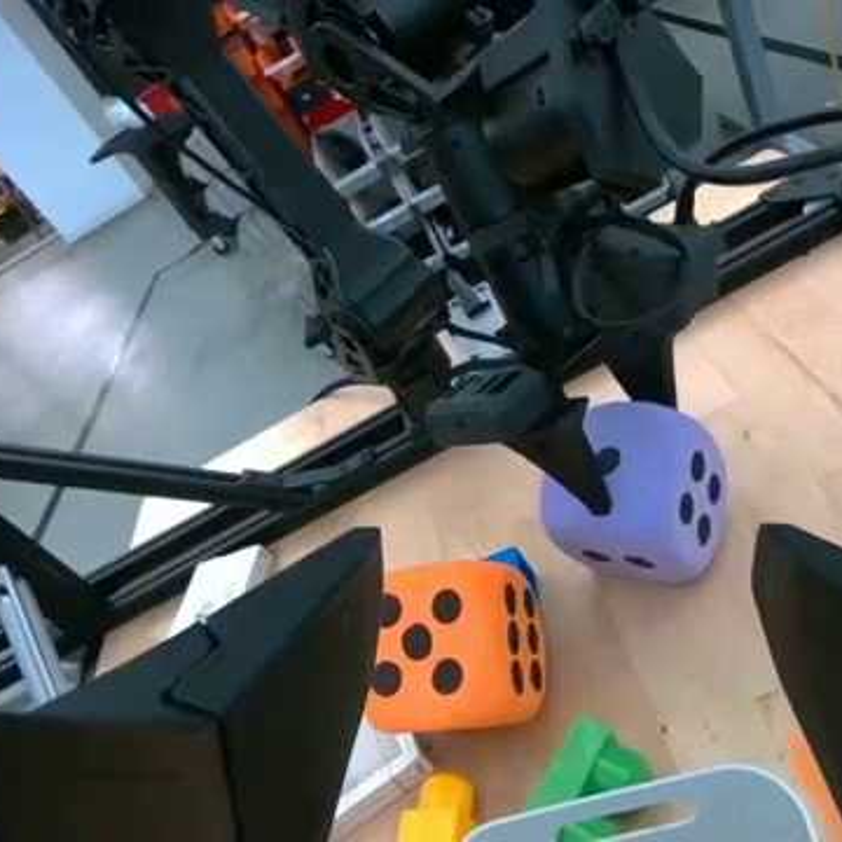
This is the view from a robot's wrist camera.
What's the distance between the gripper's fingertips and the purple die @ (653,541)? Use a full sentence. Right now, the purple die @ (653,541) is 28.1 centimeters from the gripper tips.
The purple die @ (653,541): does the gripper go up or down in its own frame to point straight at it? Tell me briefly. It's down.
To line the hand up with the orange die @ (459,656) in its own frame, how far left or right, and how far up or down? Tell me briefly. Move 2.7 centimeters to the left and 17.2 centimeters down.
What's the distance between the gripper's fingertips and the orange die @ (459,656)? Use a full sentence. Right now, the orange die @ (459,656) is 26.7 centimeters from the gripper tips.
